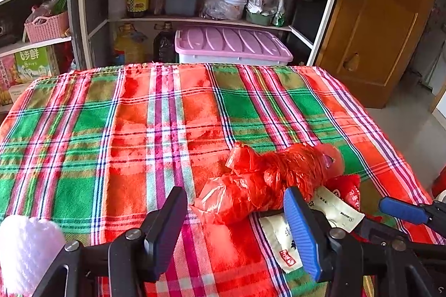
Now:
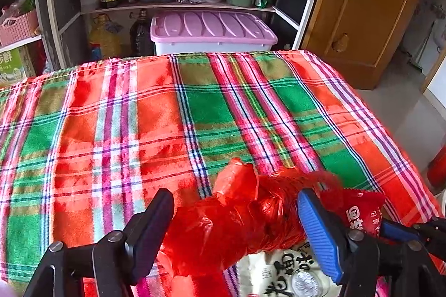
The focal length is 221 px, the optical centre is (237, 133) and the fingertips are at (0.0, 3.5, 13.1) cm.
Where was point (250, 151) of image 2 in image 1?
[272, 140]
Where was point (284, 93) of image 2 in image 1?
[298, 100]
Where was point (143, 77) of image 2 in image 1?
[186, 79]
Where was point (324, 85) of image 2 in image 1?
[332, 95]
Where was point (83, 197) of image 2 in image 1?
[138, 164]
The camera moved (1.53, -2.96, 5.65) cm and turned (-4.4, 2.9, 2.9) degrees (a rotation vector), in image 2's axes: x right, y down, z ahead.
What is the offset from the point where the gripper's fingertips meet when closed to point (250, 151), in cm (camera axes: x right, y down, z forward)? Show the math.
In image 1: (272, 140)
Lens distortion: small
Without the rotation = (272, 140) rotated by (4.4, -2.9, -2.9) degrees = (261, 122)
Shift in y = 122 - 151 = -29 px
Pixels from centre = 122 - 133 = -11 px
Depth = (focal length * move down - pixels from centre * move ahead) / shift = (221 * (-2.96) - (-11) * 5.65) / (-29) = (-654.16 - (-62.15)) / (-29) = -592.01 / (-29) = 20.4 cm
Right of the camera = (x - centre x) * depth / focal length = (250 - 237) * 20.4 / 221 = 1.2 cm
Down from the camera = (y - centre y) * depth / focal length = (151 - 133) * 20.4 / 221 = 1.7 cm
From the fingertips = (right, down, depth) - fingertips = (1.2, 1.7, 20.4) - (0.0, 3.5, 13.1) = (1.2, -1.8, 7.3) cm
Is that point where the fingertips would close? no
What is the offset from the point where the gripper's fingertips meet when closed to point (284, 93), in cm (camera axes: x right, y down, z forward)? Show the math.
In image 1: (298, 100)
Lens distortion: small
Without the rotation = (298, 100) rotated by (4.4, -2.9, -2.9) degrees = (285, 80)
Shift in y = 80 - 93 = -13 px
Pixels from centre = 80 - 133 = -53 px
Depth = (focal length * move down - pixels from centre * move ahead) / shift = (221 * (-2.96) - (-53) * 5.65) / (-13) = (-654.16 - (-299.45)) / (-13) = -354.71 / (-13) = 27.3 cm
Right of the camera ~ 6.0 cm
Down from the camera ~ -5.1 cm
From the fingertips = (right, down, depth) - fingertips = (6.0, -5.1, 27.3) - (0.0, 3.5, 13.1) = (6.0, -8.6, 14.2) cm
Is that point where the fingertips would close? no
